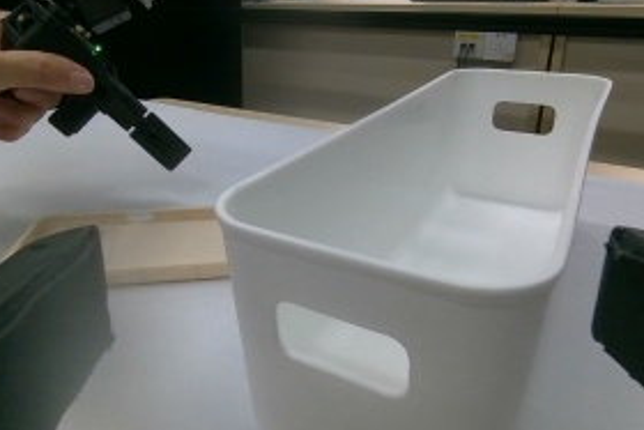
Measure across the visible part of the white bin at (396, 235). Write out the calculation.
Physical size ≈ 8.7 cm
Edge pixels: (219, 214), (545, 297)
Size in the image = √((545 − 219)² + (297 − 214)²) = 336 px
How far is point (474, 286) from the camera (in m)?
0.109
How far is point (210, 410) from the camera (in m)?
0.202
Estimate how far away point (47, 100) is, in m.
0.320
